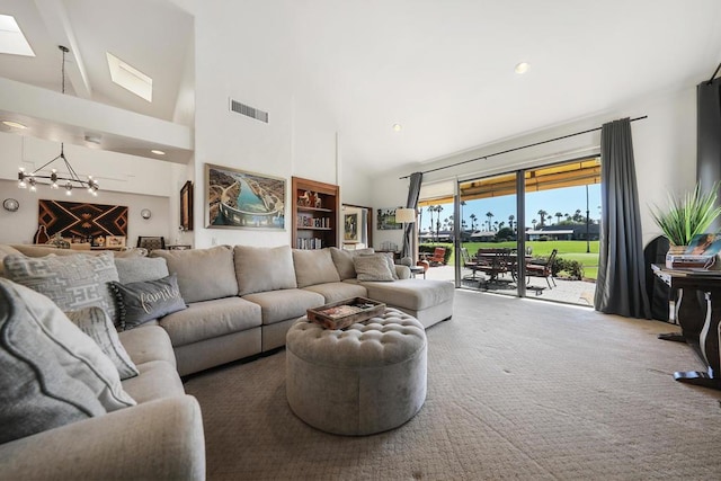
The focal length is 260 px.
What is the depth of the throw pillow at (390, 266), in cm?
328.3
